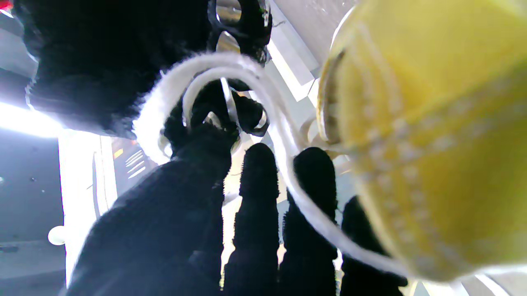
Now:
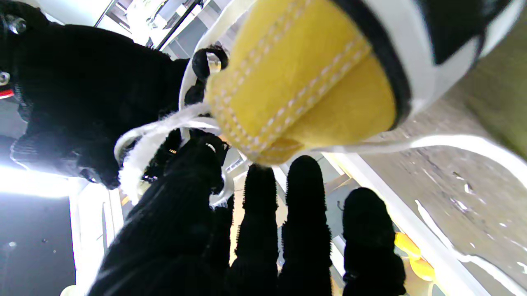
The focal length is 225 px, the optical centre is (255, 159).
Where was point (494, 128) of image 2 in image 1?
out of view
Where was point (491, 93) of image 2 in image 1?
out of view
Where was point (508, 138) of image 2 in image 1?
out of view
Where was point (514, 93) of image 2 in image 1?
out of view
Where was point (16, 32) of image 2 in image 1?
out of view
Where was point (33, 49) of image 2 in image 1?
out of view
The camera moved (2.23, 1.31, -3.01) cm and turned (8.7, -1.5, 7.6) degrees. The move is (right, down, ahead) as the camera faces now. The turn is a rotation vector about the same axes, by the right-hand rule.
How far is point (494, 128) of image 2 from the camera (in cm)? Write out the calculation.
Same point in image 1: out of view, so can't triangulate
Depth by eye: about 8.0 cm
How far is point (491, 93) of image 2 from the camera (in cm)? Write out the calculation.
Same point in image 1: out of view, so can't triangulate
Depth by eye: about 7.0 cm
